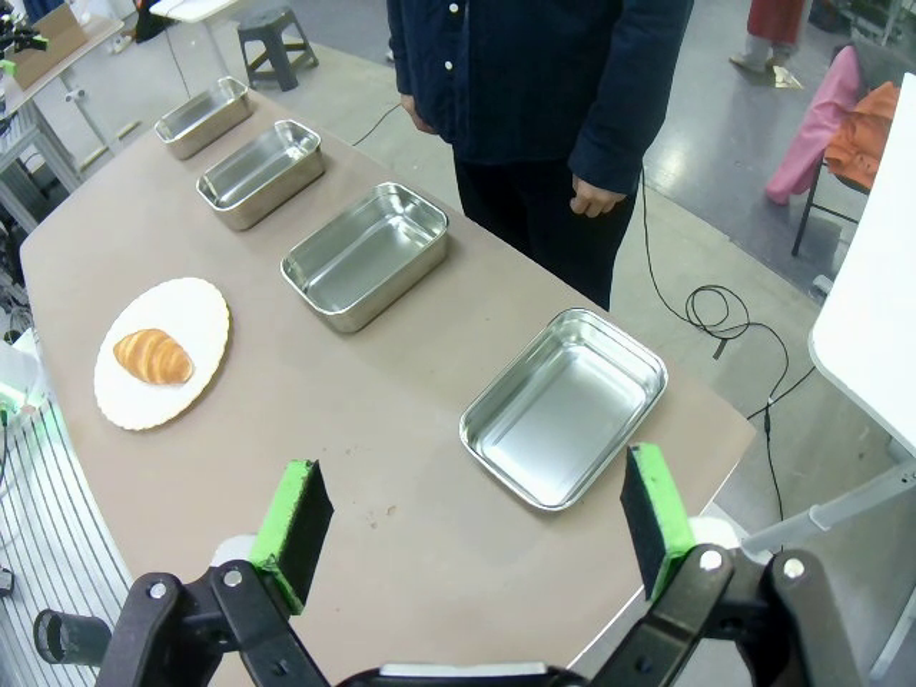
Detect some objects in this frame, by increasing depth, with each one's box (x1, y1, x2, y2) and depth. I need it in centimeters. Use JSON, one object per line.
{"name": "white table", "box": [21, 93, 753, 683], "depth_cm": 45.0}
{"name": "white table", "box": [743, 74, 916, 678], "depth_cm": 50.4}
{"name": "rectangular metal tray", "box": [459, 309, 667, 511], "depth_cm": 50.4}
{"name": "croissant", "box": [113, 329, 193, 385], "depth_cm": 55.5}
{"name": "white plate", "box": [94, 278, 230, 429], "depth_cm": 62.3}
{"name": "rectangular metal tray", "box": [281, 183, 448, 332], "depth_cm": 62.9}
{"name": "rectangular metal tray", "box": [198, 120, 323, 230], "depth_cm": 74.6}
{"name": "rectangular metal tray", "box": [155, 76, 253, 160], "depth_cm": 77.8}
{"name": "orange cloth", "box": [824, 82, 900, 189], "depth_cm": 125.3}
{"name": "pink cloth", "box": [766, 46, 860, 205], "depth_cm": 129.2}
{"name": "gray plastic stool", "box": [238, 7, 318, 92], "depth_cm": 212.8}

